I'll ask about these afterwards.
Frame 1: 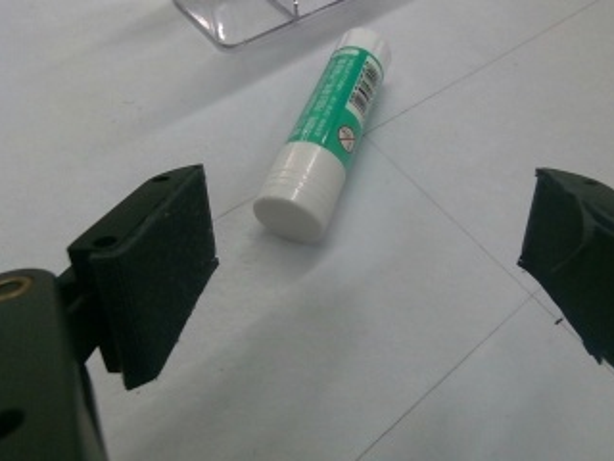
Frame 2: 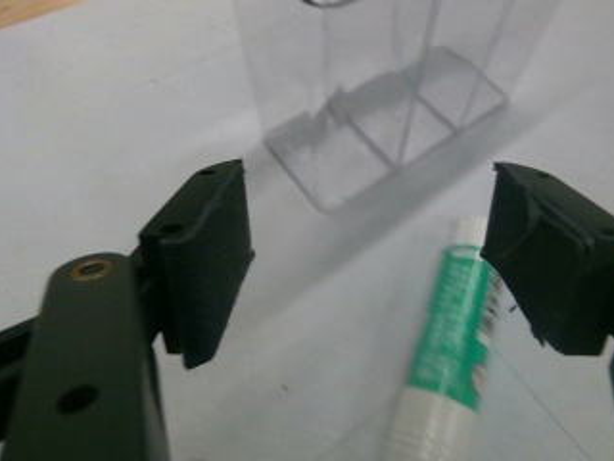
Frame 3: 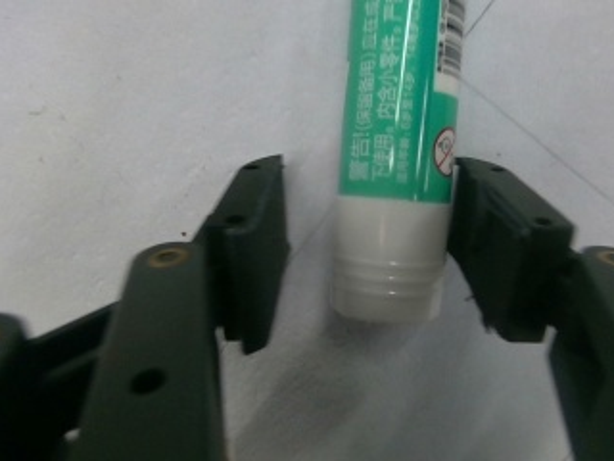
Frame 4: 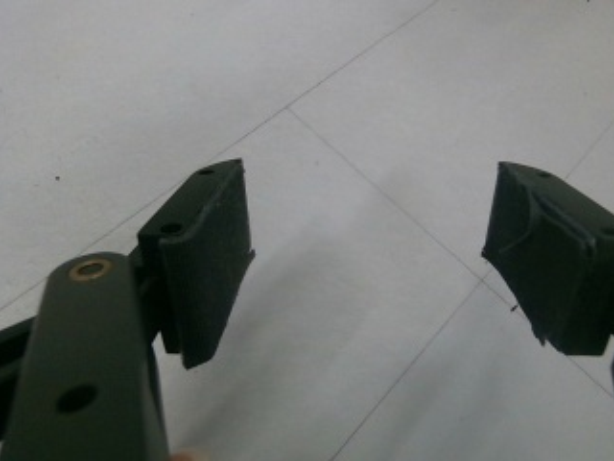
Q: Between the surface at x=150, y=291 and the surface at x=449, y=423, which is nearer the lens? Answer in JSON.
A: {"estimate": "surface at x=150, y=291"}
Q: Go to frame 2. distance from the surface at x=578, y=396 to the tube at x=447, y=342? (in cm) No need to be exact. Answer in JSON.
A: {"estimate_cm": 6}
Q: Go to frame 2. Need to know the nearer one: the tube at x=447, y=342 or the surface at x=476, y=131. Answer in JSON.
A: {"estimate": "tube at x=447, y=342"}
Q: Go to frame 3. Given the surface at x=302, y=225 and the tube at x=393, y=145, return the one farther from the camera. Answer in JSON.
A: {"estimate": "surface at x=302, y=225"}
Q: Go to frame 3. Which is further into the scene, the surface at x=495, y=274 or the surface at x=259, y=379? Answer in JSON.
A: {"estimate": "surface at x=259, y=379"}
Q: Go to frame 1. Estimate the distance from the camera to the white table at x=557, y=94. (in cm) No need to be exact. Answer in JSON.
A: {"estimate_cm": 18}
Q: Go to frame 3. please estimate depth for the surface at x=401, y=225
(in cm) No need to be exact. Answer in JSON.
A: {"estimate_cm": 8}
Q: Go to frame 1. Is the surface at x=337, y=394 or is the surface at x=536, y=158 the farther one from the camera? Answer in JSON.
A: {"estimate": "surface at x=536, y=158"}
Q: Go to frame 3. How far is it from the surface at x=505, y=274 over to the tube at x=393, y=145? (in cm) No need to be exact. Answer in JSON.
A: {"estimate_cm": 3}
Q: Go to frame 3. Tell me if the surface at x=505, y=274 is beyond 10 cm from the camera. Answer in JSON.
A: {"estimate": false}
